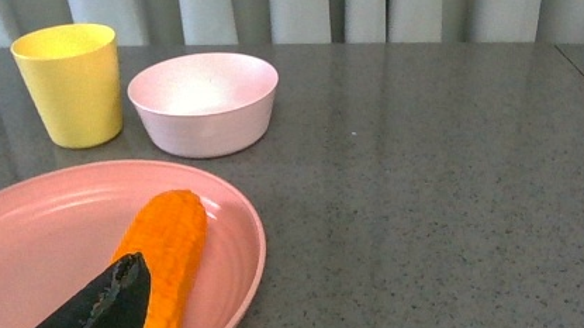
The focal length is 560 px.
How far is the cup at (66, 62) from where the fingertips are? Measure in millimeters. Say it as you would aloud. three hundred sixty-four millimetres
So is the orange corn at (166, 231) left of the fingers, or right of them? left
Check the distance from my fingertips to the plate at (4, 262). Measure in millimeters. Say it as you would aloud. three hundred two millimetres
